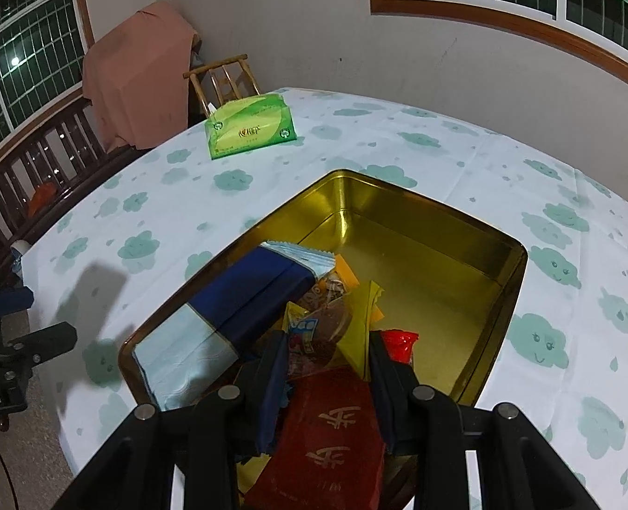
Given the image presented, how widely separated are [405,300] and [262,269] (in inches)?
4.30

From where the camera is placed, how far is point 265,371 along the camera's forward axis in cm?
8.4

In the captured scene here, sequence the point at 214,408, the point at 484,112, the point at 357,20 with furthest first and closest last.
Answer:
the point at 357,20 > the point at 484,112 > the point at 214,408

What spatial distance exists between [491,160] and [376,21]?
102.7 cm

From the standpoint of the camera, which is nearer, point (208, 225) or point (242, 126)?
point (208, 225)

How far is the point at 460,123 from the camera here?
420 millimetres

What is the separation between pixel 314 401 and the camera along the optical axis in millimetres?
119

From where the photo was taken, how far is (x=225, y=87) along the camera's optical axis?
1487 millimetres

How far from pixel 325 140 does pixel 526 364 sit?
376 mm

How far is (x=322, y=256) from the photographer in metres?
0.164

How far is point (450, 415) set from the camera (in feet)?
0.198

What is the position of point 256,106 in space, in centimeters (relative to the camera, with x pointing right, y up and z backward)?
(-8.7, 22.1, -37.9)

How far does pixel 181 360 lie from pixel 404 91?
127.3 centimetres

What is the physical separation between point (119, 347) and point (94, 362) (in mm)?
35

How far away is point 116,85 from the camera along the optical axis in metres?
1.310

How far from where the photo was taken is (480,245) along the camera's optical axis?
19.0 centimetres

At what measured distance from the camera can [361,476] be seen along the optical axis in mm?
88

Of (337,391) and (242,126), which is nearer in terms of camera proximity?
(337,391)

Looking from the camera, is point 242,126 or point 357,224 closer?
point 357,224

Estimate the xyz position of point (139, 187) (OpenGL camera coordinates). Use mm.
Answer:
(-286, 112, -397)

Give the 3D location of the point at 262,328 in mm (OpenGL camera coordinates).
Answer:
(-26, -37, -141)

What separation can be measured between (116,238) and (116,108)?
190.4 centimetres

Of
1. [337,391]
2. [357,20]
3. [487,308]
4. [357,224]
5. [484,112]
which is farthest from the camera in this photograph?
[357,20]
